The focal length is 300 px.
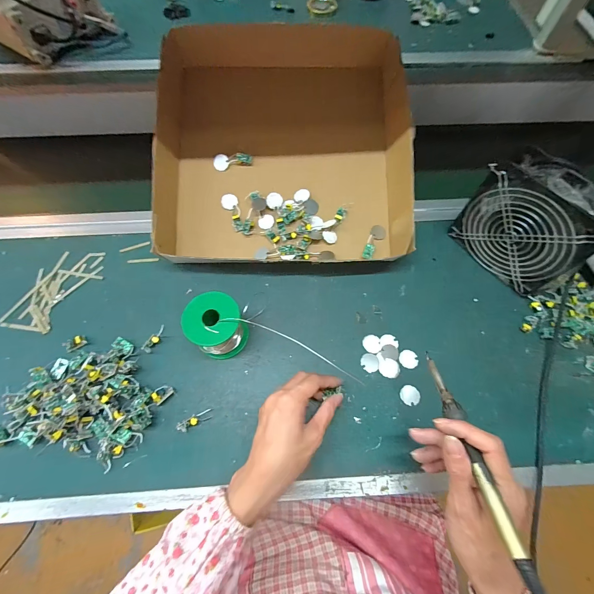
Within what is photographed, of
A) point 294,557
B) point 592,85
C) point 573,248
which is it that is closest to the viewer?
point 573,248

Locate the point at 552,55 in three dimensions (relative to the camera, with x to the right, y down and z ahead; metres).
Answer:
(0.604, -0.572, 0.697)

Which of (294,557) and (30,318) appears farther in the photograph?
(30,318)

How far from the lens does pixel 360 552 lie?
37.3cm

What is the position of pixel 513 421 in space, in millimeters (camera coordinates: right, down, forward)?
(274, 158, 373)

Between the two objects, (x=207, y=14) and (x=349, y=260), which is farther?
(x=207, y=14)

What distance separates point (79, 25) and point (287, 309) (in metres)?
0.824

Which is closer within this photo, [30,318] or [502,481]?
[502,481]

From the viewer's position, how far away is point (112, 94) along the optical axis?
1053 millimetres

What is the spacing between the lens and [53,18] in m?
0.627

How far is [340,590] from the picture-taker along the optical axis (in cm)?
34.3

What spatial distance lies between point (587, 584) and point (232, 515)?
1.352 m

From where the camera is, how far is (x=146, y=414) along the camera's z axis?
352mm

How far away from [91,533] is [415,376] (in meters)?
1.154

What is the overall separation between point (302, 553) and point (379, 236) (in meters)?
0.463

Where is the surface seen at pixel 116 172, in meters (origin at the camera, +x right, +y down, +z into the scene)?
(-0.726, -0.500, 1.187)

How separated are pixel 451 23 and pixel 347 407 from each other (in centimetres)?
97.1

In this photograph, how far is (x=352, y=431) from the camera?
367 millimetres

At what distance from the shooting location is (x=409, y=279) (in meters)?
0.458

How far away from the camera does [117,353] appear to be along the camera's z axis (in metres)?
0.383

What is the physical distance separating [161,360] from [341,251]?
0.307 m

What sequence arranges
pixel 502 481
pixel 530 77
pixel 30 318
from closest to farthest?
pixel 502 481 < pixel 30 318 < pixel 530 77

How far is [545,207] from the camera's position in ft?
1.142
